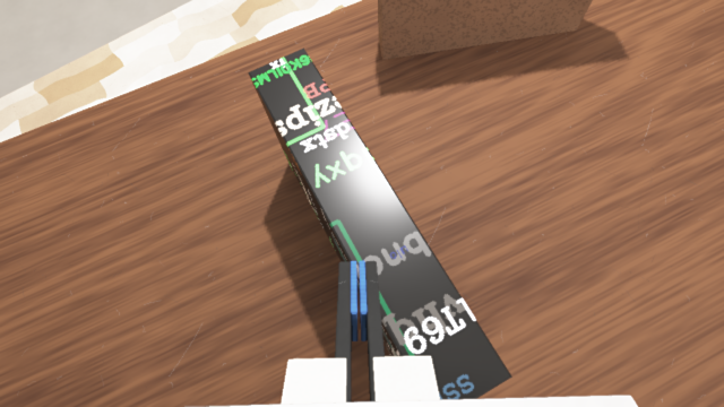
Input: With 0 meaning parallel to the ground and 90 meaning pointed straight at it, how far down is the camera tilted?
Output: Approximately 67 degrees
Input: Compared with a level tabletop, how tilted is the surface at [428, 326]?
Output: Approximately 0 degrees
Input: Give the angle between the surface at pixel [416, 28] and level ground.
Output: Approximately 90 degrees
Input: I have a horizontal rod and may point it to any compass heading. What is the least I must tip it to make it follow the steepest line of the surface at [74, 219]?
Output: Approximately 0 degrees
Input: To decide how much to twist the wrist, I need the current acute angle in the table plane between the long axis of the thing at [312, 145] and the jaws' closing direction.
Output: Approximately 63 degrees
